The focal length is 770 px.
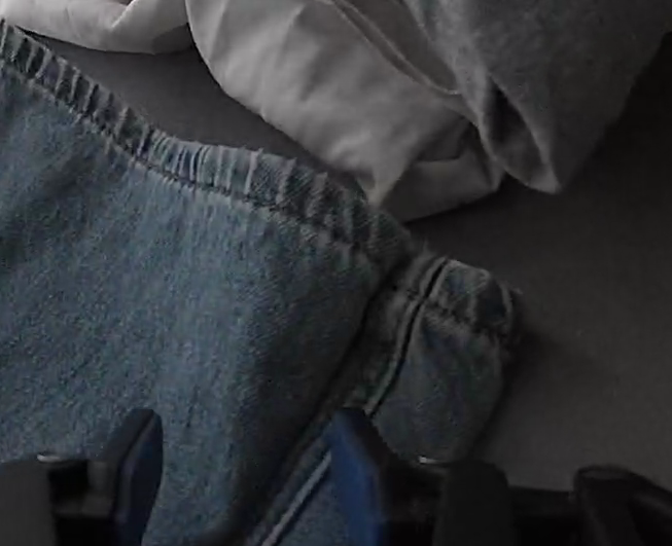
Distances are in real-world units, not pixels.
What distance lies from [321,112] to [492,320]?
3.68 inches

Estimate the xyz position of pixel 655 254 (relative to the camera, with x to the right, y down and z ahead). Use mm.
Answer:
(89, -4, 201)

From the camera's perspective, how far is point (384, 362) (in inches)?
6.36

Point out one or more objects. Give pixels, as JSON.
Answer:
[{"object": "jeans", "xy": [70, 282]}]

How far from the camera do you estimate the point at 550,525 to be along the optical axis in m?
0.089

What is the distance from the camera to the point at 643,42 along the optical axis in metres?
0.134

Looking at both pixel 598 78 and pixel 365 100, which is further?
pixel 365 100

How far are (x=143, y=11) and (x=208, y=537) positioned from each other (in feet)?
0.656

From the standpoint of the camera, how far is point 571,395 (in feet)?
0.591

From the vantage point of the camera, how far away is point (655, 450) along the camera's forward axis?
16.5 cm

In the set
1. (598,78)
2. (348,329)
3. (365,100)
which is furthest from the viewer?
(365,100)

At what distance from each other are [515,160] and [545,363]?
0.190 ft

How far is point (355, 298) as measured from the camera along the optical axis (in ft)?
0.536

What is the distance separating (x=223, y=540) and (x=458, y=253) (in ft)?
0.362

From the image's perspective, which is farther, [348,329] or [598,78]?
[348,329]

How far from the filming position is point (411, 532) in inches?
3.61

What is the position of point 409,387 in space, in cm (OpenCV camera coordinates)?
(1.5, 2.4, 15.9)

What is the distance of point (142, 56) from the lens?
33.3cm
